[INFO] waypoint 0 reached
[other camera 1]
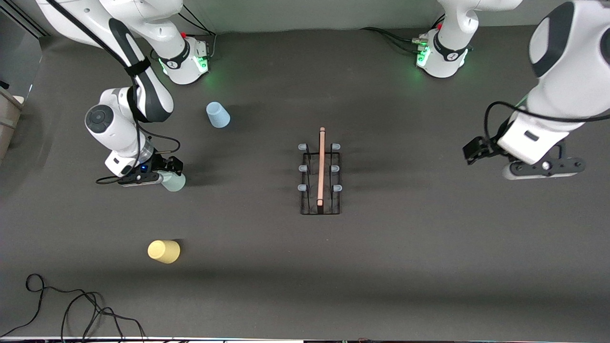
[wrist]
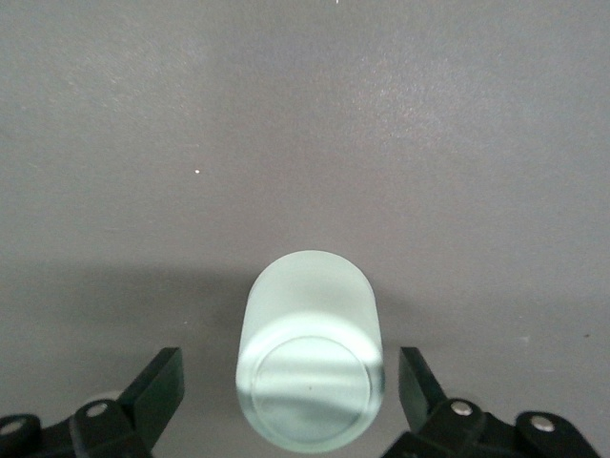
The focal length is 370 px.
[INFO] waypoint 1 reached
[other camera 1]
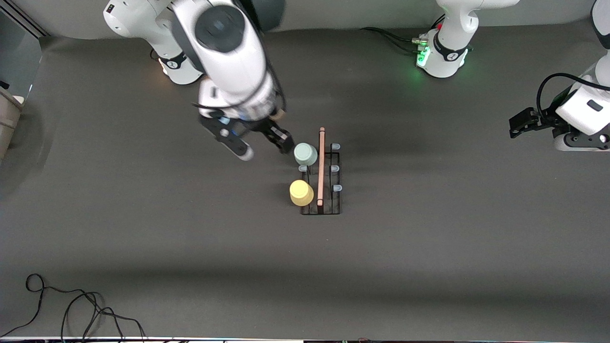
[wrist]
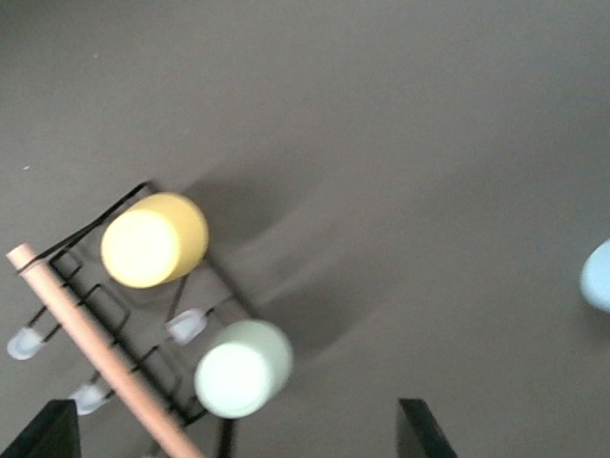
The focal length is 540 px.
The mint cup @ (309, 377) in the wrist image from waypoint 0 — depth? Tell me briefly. Around 12.5 centimetres.
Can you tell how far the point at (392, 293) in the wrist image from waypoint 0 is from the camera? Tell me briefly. Roughly 21.5 centimetres.
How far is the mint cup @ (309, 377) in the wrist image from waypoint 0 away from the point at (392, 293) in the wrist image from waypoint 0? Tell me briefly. Roughly 10.3 centimetres.
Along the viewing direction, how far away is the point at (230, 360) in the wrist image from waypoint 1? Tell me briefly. Roughly 40.5 centimetres.
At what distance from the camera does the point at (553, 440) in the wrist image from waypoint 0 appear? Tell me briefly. 8.9 centimetres.
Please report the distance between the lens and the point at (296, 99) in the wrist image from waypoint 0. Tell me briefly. Maybe 20.4 centimetres.
